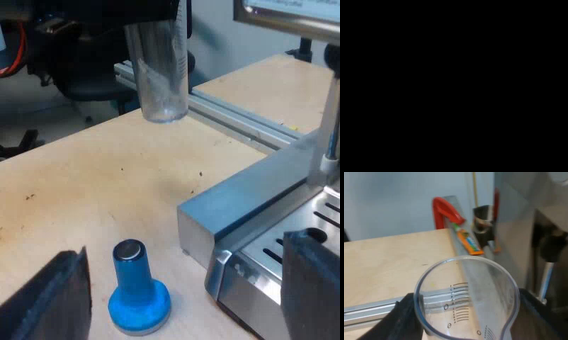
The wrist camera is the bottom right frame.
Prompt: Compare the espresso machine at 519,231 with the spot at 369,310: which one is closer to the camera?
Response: the espresso machine at 519,231

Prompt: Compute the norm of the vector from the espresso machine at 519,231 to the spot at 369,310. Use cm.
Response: 26.9 centimeters

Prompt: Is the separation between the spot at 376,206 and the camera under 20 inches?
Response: no

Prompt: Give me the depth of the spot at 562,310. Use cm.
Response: 30.4 centimeters

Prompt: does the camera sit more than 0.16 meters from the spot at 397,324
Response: no

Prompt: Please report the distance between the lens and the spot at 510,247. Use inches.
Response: 11.9 inches

